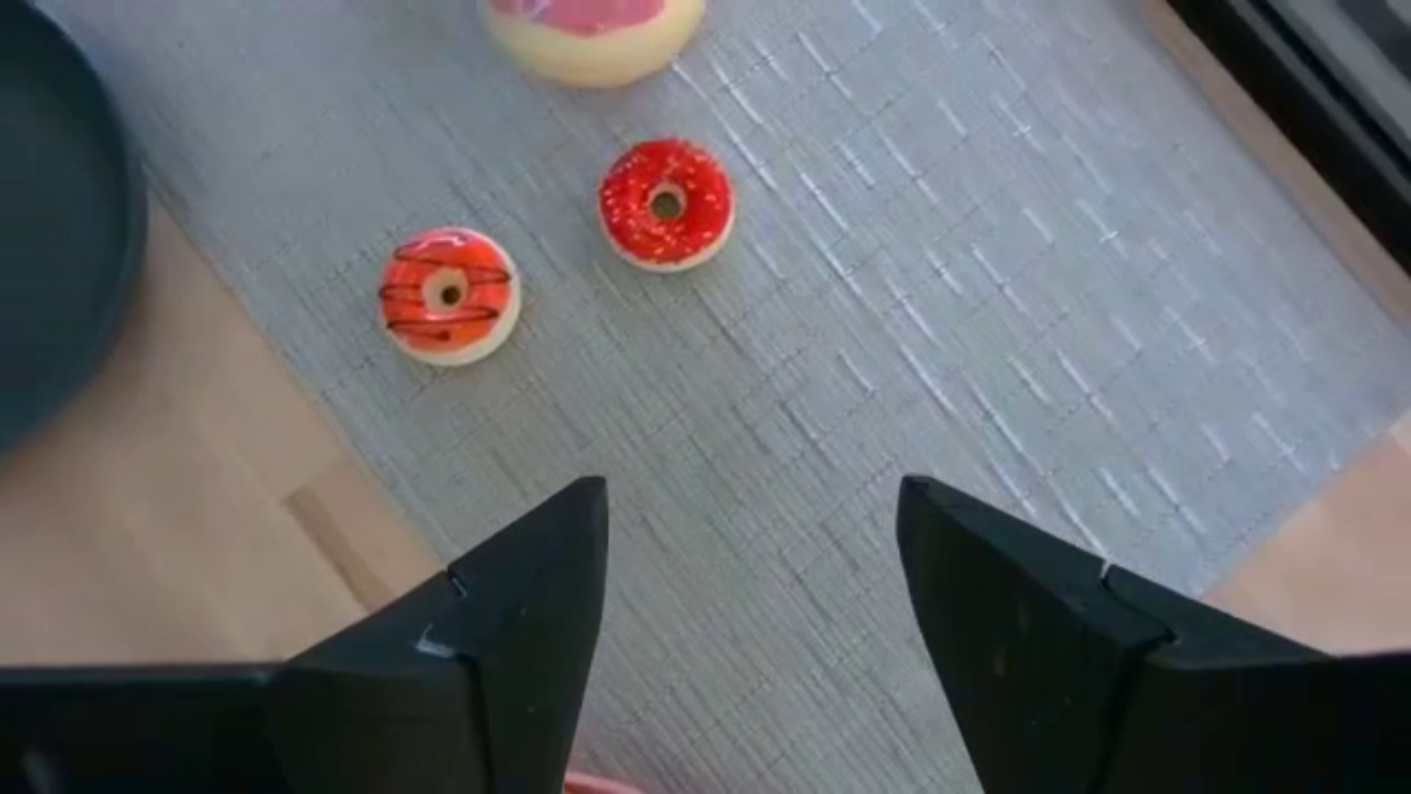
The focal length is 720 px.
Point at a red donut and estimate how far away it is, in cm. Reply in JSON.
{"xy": [664, 195], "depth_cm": 27.6}
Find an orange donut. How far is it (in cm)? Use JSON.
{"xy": [448, 294], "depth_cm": 27.0}
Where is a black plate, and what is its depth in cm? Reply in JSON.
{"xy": [71, 173], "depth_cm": 26.2}
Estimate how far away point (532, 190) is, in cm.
28.0
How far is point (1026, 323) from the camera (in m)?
0.286
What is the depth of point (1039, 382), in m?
0.285
